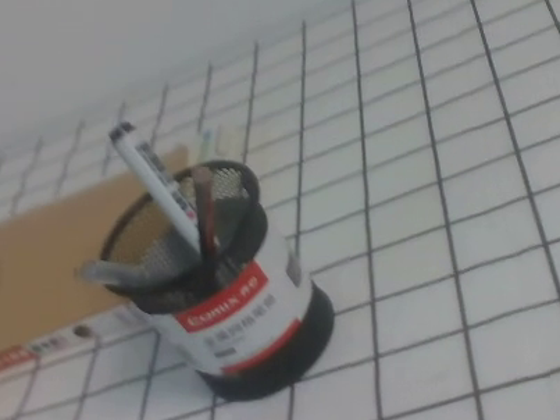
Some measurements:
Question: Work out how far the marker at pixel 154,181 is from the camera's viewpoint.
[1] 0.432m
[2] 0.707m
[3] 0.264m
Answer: 1

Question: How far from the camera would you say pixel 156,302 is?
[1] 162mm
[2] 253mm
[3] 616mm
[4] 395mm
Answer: 4

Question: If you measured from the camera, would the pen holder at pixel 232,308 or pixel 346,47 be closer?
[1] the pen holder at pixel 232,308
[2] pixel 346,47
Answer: 1

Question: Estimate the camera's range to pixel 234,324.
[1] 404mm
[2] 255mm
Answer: 1

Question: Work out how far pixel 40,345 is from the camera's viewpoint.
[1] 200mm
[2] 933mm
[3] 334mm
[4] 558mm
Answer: 4

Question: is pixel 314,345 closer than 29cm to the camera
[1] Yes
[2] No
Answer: 2

